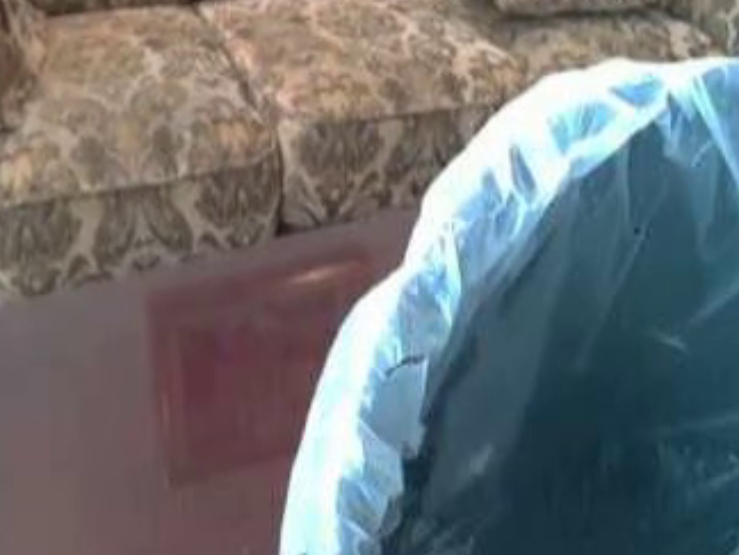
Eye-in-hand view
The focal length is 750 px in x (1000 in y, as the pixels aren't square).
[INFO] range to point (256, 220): 130.0cm.
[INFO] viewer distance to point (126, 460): 64.9cm.
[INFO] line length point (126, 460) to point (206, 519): 9.8cm.
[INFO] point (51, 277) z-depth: 115.3cm.
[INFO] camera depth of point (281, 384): 74.1cm.
